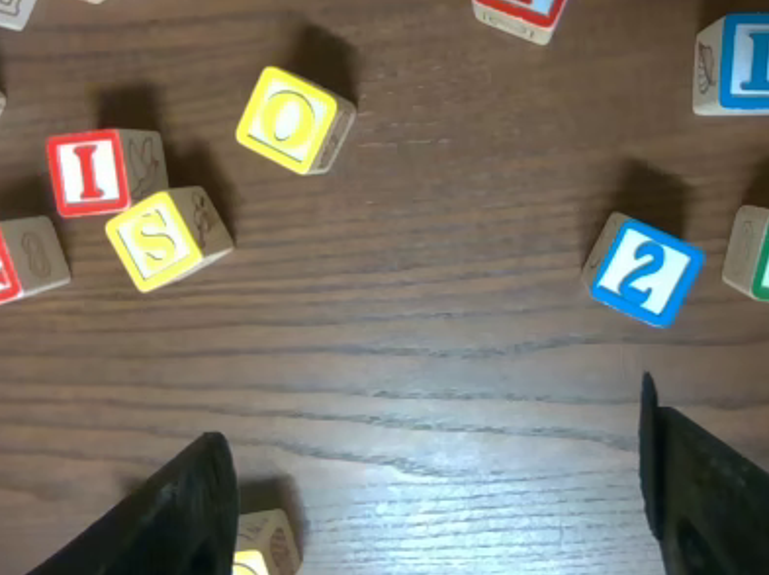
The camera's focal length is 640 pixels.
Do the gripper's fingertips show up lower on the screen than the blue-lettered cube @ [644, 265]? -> Yes.
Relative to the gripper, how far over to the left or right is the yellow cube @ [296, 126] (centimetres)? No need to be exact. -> Just about 4 centimetres left.
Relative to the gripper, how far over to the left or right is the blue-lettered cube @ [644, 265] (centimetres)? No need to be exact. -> Just about 7 centimetres right.
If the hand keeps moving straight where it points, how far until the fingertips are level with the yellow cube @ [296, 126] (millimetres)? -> 148 millimetres along the approach axis.
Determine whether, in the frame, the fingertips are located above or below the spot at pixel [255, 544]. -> The fingertips appear above the spot at pixel [255, 544] in the frame.
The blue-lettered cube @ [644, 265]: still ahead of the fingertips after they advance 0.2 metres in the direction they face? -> No.
